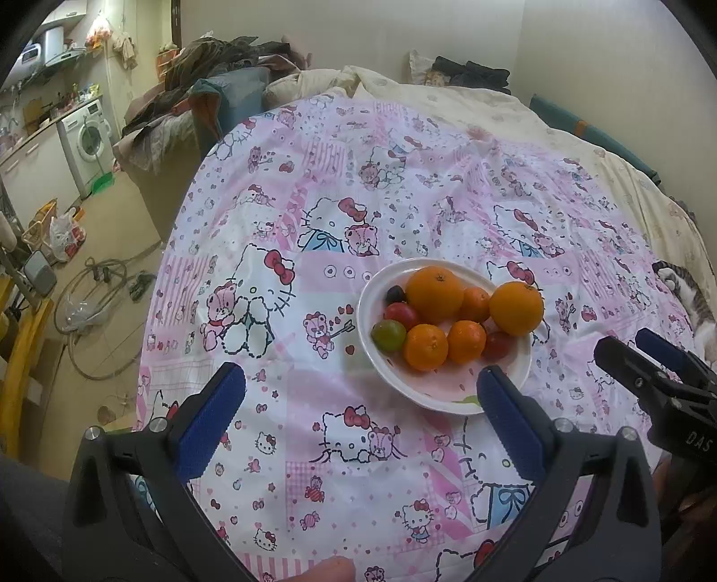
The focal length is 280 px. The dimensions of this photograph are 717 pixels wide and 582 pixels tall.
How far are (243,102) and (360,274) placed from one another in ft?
1.45

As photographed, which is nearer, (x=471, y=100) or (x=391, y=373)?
(x=391, y=373)

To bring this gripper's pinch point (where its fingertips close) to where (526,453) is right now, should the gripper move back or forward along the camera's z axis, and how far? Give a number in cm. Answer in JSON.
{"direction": "back", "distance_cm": 7.0}

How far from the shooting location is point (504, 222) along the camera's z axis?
0.43 metres

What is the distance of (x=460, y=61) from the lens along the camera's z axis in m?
1.16

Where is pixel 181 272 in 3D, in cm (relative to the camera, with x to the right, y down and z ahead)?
(-23.8, -2.0, 31.3)

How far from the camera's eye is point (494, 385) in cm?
9.1

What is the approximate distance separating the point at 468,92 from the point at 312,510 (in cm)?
154.1

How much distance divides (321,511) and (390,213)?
374 mm

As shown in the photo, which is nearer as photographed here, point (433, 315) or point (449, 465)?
point (449, 465)

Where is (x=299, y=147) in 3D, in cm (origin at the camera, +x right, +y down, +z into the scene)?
(-11.8, -27.2, 48.0)

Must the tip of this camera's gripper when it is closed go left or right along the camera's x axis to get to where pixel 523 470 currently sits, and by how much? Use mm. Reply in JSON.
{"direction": "right", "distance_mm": 50}

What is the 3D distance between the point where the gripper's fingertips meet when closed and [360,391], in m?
0.12

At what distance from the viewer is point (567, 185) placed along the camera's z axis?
582mm

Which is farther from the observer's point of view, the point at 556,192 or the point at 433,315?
the point at 556,192

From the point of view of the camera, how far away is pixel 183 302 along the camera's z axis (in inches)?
11.22

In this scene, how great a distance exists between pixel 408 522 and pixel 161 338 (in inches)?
12.60

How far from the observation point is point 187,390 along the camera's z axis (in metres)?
0.20

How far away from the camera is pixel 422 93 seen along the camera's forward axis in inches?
40.69

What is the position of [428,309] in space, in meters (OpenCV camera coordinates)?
(0.069, 0.022, 0.274)

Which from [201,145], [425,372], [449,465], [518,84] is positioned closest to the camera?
[449,465]

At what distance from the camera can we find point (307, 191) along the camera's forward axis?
1.400ft

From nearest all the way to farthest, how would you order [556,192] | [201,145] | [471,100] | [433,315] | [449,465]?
1. [449,465]
2. [433,315]
3. [201,145]
4. [556,192]
5. [471,100]

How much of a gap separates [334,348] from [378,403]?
0.220 feet

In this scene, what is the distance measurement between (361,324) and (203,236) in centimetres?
26.6

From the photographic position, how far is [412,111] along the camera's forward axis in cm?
70.1

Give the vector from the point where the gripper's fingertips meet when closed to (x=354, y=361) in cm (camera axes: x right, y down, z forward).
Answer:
(-0.6, 3.5, 12.4)
